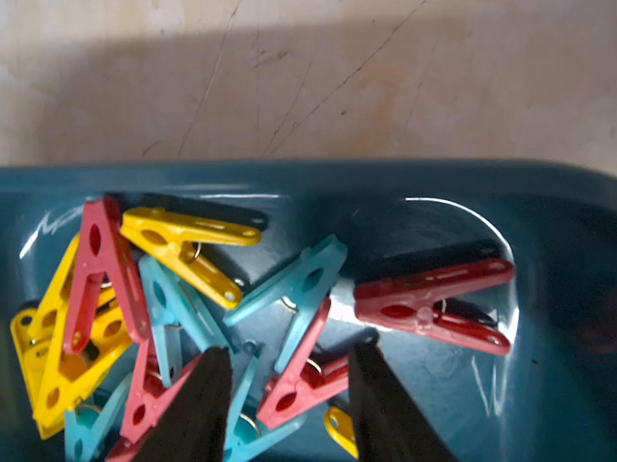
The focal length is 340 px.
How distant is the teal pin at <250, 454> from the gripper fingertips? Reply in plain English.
Estimated at 7.6 centimetres.
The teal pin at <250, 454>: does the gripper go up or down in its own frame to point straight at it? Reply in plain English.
You'd move down.
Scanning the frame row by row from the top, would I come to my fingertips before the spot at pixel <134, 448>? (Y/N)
Y.
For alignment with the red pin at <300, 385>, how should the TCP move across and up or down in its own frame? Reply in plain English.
It's 0.6 centimetres to the right and 4.0 centimetres down.
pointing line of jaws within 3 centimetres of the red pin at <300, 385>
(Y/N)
N
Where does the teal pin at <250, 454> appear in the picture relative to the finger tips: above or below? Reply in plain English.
The teal pin at <250, 454> appears below the finger tips in the picture.
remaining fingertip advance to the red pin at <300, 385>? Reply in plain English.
Close to 2.4 centimetres.
